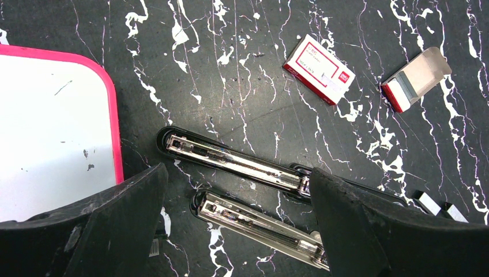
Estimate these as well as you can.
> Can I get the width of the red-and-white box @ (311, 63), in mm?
Around 42 mm across.
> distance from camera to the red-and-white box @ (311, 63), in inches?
Roughly 9.9 in.
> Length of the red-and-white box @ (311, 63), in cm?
I'd put the red-and-white box @ (311, 63) at 6.9 cm.
